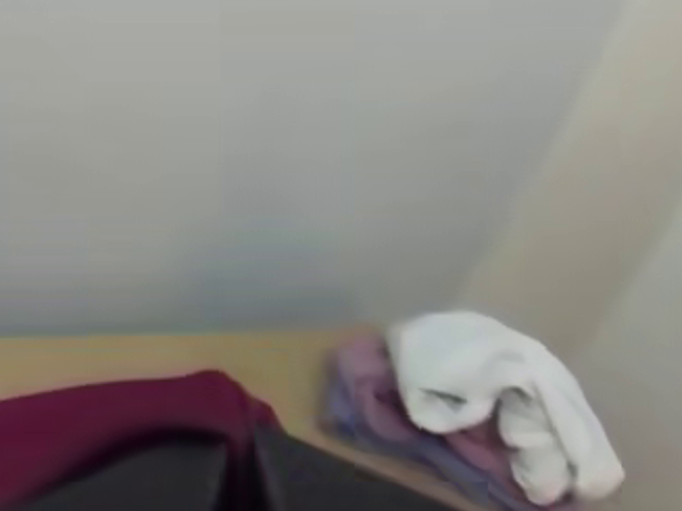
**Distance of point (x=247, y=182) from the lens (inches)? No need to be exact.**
28 inches

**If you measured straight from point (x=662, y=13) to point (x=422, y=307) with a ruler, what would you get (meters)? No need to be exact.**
0.67 meters

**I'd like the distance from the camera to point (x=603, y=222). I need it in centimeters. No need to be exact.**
150 centimeters

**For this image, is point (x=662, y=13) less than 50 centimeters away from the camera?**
No

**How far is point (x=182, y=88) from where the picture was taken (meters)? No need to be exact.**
0.58 meters

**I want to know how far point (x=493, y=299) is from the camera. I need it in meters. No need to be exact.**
1.32 meters

